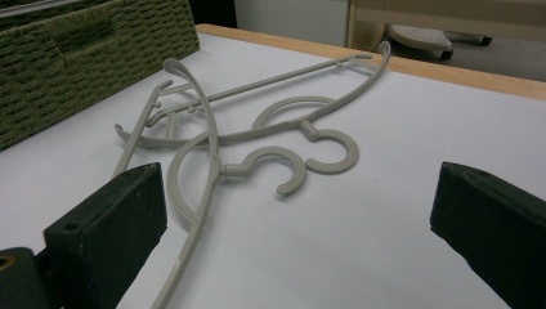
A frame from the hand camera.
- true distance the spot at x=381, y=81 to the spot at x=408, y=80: 4 cm
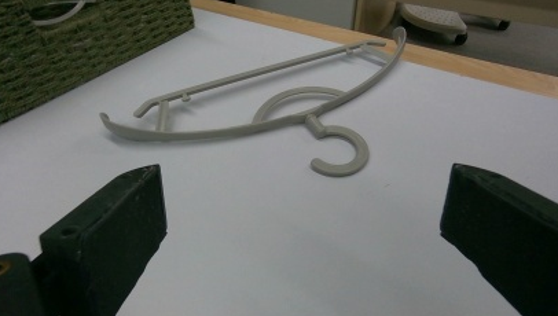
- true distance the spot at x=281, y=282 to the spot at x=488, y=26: 212 cm
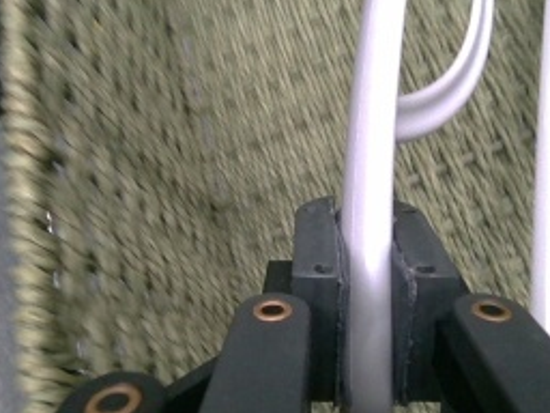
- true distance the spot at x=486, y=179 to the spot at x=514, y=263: 4 cm
